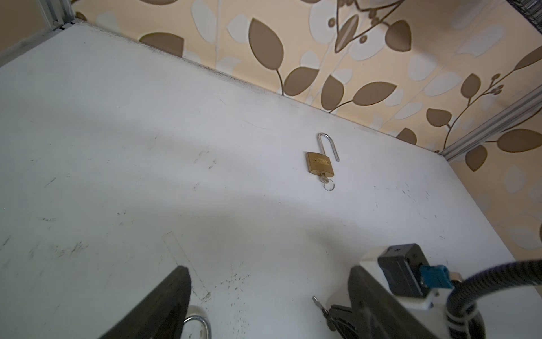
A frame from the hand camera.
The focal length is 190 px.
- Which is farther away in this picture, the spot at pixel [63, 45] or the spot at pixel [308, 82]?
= spot at pixel [308, 82]
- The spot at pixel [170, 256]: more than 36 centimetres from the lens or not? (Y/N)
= N
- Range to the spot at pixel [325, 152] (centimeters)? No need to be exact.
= 45
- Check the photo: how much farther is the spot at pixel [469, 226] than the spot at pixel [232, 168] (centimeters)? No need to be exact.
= 17
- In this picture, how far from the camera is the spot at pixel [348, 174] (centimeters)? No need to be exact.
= 43
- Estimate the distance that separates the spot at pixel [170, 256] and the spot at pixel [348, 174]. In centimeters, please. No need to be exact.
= 37
